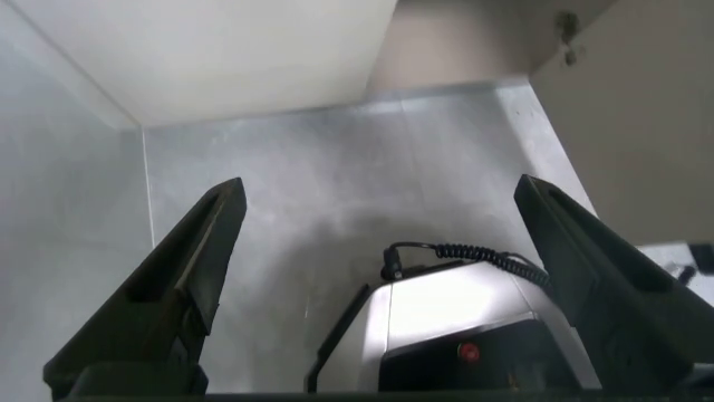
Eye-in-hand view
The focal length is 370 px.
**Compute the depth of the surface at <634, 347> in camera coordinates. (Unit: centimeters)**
The camera is 7.5 cm from the surface at <634, 347>.

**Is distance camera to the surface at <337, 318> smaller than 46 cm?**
No

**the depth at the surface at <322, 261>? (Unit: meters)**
Around 0.743 m.

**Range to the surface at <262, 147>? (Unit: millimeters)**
Looks like 760 mm.

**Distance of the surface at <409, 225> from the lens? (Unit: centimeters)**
About 78.9 cm.

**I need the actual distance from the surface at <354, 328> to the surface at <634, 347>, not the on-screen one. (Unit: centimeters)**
About 44.8 cm, straight-line.

